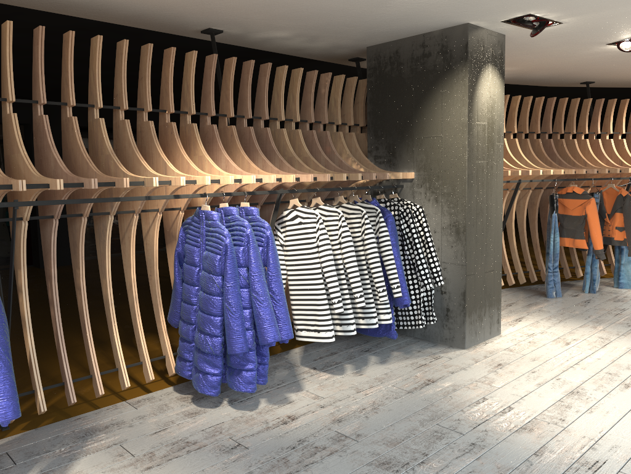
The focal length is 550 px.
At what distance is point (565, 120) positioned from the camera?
15023 mm

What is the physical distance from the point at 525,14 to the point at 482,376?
2844 mm

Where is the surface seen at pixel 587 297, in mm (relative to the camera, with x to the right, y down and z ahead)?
(3322, 848, 6671)

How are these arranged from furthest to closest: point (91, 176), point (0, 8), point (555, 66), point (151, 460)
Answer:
point (555, 66)
point (0, 8)
point (91, 176)
point (151, 460)

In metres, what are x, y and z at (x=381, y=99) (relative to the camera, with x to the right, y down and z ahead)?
(0.64, -1.23, 5.24)

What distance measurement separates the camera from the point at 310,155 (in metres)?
4.94

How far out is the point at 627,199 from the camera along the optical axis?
6696 mm

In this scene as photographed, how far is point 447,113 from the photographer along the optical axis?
4.73 meters

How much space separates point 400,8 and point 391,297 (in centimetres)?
231

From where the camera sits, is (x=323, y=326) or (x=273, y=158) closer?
(x=323, y=326)

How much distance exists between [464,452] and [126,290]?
5.78m

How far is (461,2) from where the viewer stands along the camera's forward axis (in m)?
3.98

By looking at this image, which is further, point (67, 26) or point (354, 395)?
point (67, 26)

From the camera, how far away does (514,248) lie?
7.22 m

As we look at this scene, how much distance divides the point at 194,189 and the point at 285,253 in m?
0.87

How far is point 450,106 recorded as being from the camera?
185 inches

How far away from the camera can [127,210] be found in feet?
13.0

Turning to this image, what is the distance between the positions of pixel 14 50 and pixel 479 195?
4.95 m

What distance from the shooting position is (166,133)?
4.19 metres

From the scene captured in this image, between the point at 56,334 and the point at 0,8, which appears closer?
the point at 56,334

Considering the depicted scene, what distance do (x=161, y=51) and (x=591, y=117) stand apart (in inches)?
230

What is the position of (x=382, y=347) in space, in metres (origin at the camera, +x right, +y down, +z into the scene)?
(0.60, 1.07, 4.90)

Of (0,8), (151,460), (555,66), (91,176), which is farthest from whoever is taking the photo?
(555,66)
